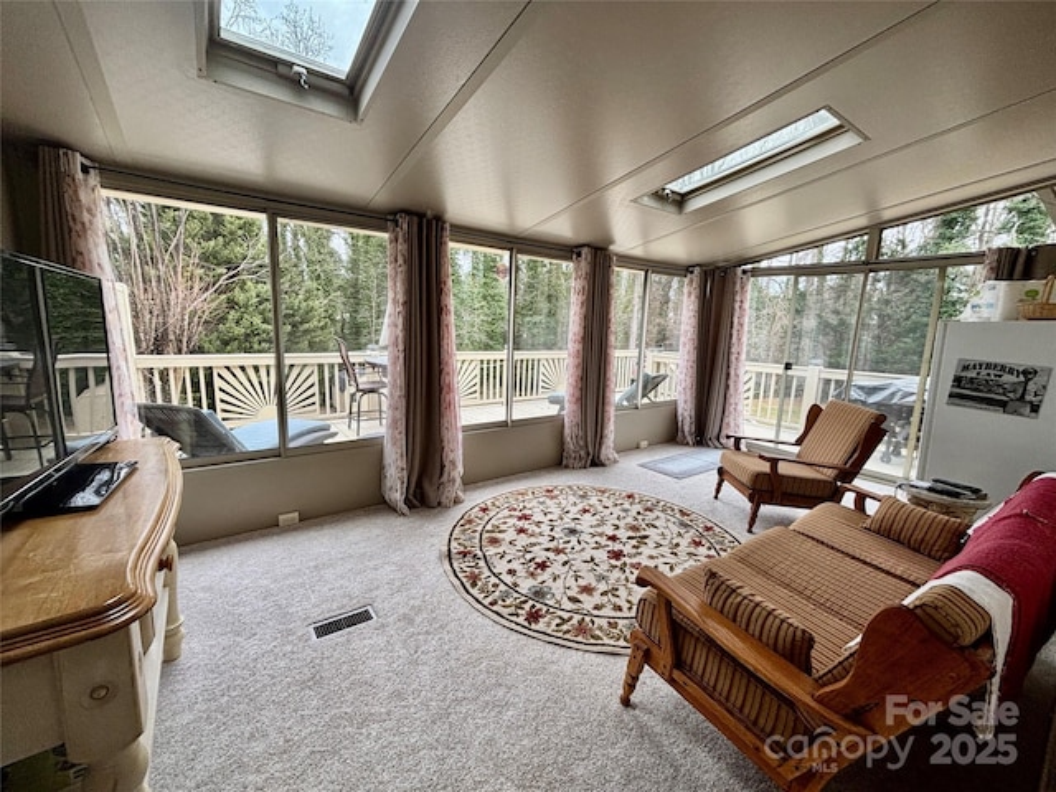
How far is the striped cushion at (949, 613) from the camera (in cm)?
84.3
